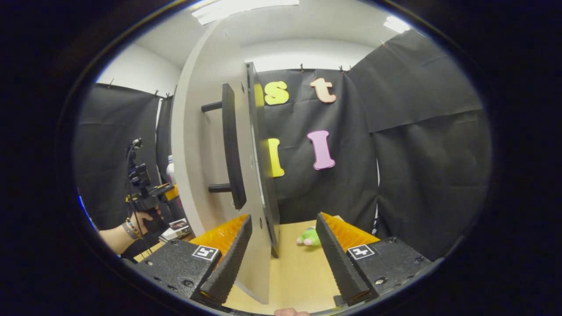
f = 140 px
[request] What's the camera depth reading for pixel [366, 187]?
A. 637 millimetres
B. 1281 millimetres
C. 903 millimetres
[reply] C
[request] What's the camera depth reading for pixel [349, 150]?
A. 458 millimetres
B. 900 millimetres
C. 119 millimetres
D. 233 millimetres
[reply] B
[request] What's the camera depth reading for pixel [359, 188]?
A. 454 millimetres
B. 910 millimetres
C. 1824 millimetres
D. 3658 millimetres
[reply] B
